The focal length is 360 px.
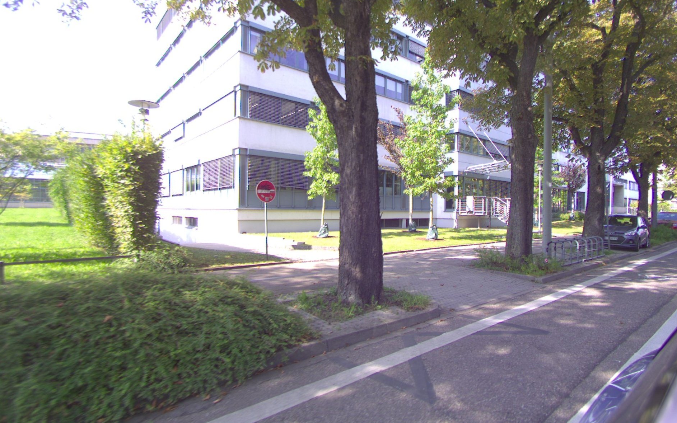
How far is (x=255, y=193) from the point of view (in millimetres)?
9496

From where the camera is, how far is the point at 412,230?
20.2m

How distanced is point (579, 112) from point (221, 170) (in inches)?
632

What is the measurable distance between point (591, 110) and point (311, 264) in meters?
11.1

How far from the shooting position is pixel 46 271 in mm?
7059

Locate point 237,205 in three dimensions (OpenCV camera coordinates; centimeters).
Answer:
(-496, -31, 1741)

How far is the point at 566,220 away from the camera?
106 ft

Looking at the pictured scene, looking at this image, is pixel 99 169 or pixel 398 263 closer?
pixel 99 169

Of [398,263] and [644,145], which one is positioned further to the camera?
[644,145]

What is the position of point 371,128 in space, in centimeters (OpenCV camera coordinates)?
(52, -123, 551)

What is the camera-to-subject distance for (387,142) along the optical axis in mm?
19794

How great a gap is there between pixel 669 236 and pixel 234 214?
75.1 ft

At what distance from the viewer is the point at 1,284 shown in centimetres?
608

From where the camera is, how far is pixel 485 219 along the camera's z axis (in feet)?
93.4

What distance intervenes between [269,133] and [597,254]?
14.7 meters

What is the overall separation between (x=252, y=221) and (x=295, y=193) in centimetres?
289

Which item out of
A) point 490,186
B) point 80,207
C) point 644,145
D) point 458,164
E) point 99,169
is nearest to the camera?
point 99,169

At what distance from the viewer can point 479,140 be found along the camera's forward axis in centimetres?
2815

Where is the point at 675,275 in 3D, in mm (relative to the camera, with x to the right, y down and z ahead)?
(7817, 1426, 8374)

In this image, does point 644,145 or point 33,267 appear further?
point 644,145

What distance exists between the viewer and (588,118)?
12.7m

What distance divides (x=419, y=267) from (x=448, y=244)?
18.6 ft

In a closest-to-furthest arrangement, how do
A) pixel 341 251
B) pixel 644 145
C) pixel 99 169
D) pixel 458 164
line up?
1. pixel 341 251
2. pixel 99 169
3. pixel 644 145
4. pixel 458 164
